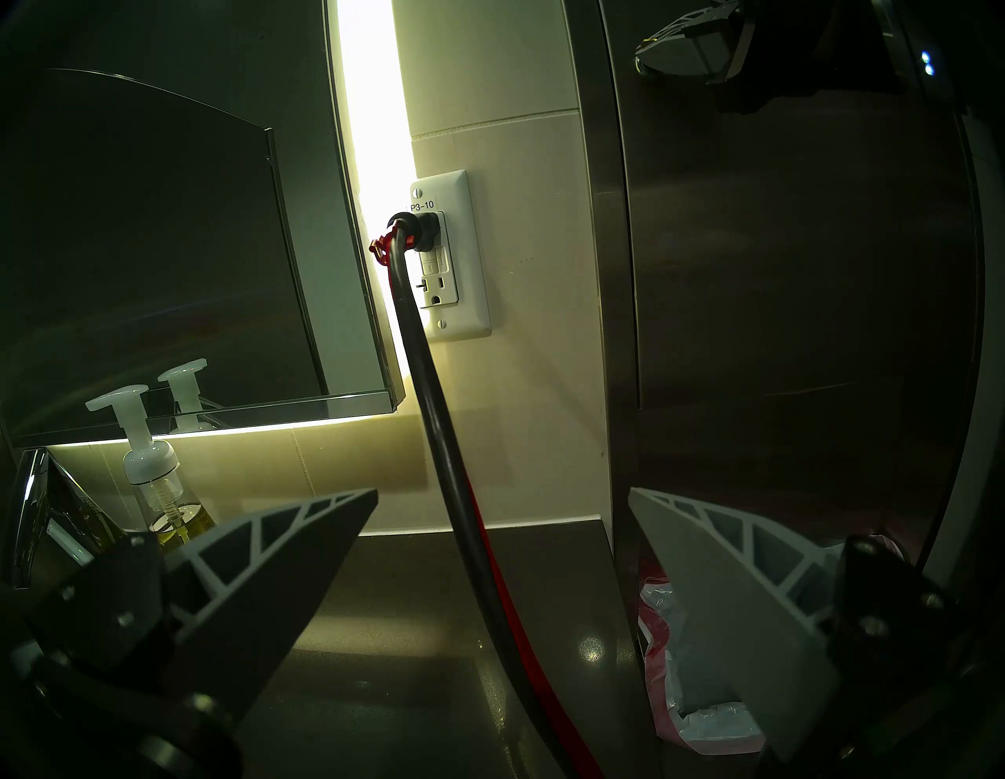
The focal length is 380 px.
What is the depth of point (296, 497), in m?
0.36
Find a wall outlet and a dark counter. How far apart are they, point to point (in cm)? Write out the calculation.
Wall outlet: pixel (452, 260), depth ≈ 27.9 cm
Dark counter: pixel (414, 624), depth ≈ 26.7 cm
Offset across the image ≈ 27.1 cm
Depth offset = 27.9 - 26.7 = 1.2 cm
Total distance = sqrt(offset across the image^2 + depth offset^2) = sqrt(27.1^2 + 1.2^2) = 27.1 cm
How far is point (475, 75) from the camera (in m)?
0.24
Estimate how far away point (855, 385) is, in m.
0.30
